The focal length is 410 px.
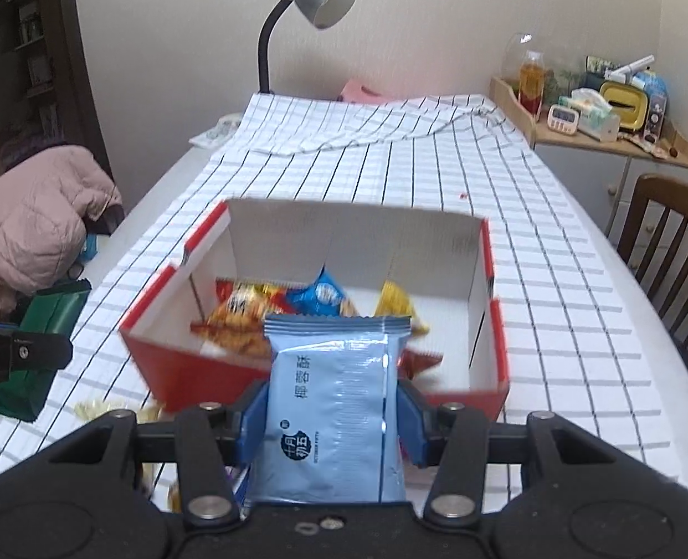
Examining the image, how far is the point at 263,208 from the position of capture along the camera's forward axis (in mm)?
435

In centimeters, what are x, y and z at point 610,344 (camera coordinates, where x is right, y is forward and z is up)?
(30.1, 39.1, -7.1)

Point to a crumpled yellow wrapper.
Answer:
(96, 405)

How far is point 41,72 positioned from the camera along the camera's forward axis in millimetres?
2224

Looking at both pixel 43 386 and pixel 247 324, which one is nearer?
pixel 43 386

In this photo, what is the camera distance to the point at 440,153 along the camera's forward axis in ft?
2.663

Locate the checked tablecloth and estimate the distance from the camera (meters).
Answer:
(536, 247), 0.537 meters

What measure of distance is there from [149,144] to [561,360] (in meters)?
1.325

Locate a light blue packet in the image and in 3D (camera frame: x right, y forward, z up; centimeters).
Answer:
[334, 408], at (-0.3, 13.2, -4.3)

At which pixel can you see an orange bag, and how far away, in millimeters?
[237,322], 355 millimeters

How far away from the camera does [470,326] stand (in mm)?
420

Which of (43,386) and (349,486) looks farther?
(43,386)

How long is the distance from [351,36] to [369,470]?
1.166m

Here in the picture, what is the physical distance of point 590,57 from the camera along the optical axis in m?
0.966

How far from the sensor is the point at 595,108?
835 millimetres

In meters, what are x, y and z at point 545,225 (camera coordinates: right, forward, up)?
(0.314, 0.585, 0.085)

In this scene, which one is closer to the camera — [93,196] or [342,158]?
[342,158]

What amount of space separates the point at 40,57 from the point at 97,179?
235.0 cm

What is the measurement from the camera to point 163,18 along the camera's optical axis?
0.960 meters

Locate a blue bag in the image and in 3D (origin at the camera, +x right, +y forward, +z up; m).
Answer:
(323,297), at (-0.019, 0.385, -0.017)

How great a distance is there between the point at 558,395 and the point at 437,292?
0.176 metres

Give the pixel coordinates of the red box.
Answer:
(500, 353)

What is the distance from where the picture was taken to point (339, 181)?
70.7cm
